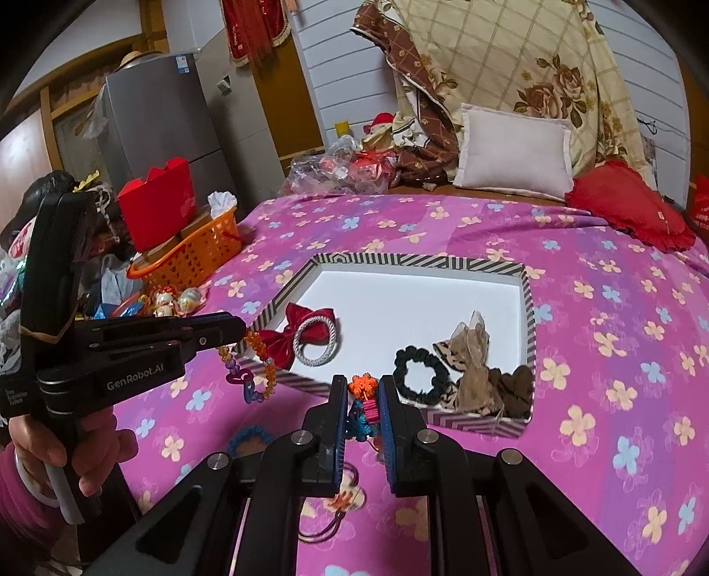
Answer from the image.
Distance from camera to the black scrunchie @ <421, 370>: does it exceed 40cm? No.
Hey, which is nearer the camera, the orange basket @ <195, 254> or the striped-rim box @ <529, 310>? The striped-rim box.
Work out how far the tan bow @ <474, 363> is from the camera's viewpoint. ~22.6cm.
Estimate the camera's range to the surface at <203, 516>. ~4.2cm.
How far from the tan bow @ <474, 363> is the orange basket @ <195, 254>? ~61.0cm.
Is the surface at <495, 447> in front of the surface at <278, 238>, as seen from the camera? Yes.
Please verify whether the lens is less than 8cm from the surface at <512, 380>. No.
